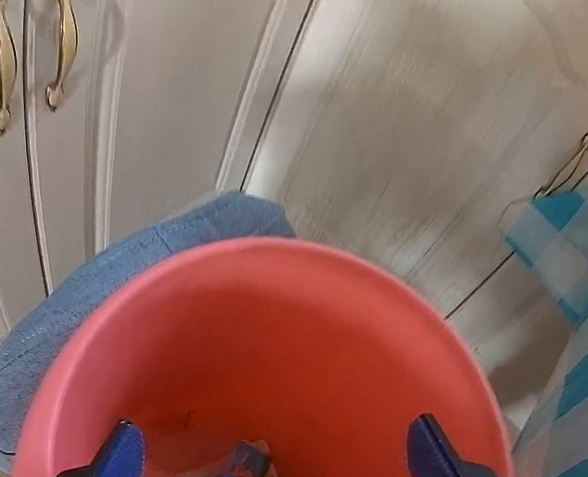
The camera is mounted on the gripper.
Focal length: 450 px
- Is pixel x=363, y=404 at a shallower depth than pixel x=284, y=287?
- no
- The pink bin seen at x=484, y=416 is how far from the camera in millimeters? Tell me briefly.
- The camera is 202 mm from the pink bin seen at x=484, y=416.
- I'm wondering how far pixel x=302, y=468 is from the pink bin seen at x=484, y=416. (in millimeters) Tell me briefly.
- About 178 mm, straight-line.
